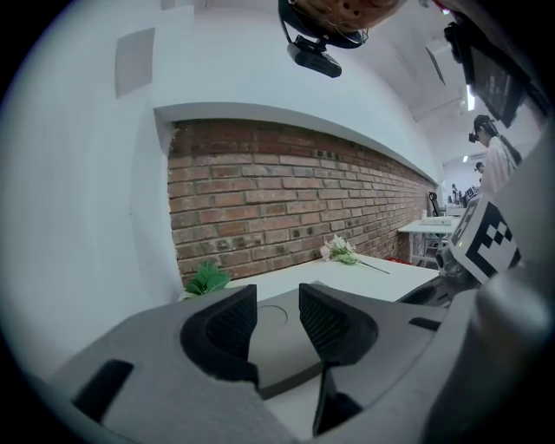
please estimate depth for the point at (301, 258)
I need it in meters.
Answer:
0.605 m
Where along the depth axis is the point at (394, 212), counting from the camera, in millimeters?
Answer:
978 mm
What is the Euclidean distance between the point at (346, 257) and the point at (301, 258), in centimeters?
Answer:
20.6 cm
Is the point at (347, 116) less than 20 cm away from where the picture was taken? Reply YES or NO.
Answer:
NO
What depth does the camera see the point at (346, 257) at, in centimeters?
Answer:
51.0 cm
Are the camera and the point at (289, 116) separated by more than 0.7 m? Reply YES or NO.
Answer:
NO
